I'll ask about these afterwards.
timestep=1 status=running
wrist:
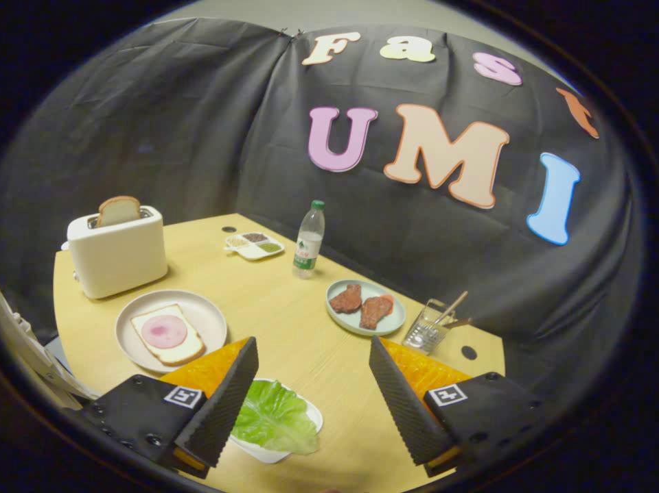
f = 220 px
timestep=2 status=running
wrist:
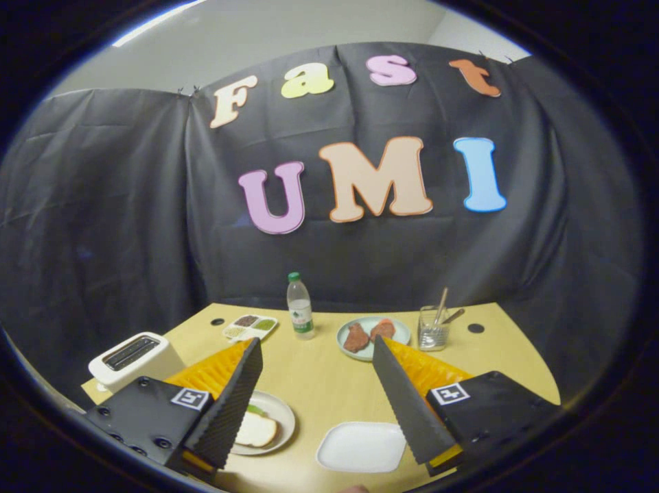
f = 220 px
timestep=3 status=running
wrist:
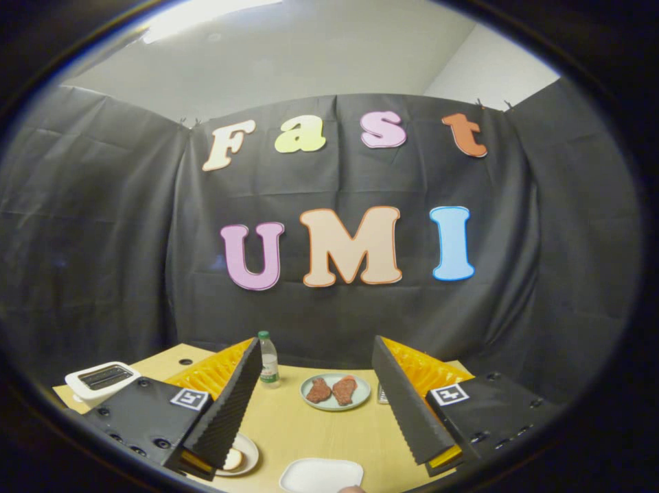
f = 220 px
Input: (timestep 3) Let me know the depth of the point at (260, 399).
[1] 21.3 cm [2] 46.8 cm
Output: [2]
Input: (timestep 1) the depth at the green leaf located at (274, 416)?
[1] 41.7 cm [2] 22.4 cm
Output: [2]
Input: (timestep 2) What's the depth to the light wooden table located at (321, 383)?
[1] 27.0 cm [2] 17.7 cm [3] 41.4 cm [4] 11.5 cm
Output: [3]
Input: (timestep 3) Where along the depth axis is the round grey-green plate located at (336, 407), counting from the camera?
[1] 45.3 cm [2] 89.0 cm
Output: [1]
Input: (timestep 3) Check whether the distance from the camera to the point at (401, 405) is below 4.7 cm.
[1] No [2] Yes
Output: [1]
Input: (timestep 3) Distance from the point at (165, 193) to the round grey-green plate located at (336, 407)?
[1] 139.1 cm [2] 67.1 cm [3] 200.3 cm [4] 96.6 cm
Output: [1]
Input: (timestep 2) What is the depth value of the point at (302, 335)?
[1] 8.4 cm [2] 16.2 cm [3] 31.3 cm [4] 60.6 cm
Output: [4]
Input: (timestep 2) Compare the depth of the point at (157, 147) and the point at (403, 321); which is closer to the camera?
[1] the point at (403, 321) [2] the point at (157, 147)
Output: [1]
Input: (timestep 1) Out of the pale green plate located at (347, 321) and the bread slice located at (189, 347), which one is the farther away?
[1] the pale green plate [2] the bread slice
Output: [1]
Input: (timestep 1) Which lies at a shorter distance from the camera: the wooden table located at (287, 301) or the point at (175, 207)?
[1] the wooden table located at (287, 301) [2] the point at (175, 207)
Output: [1]
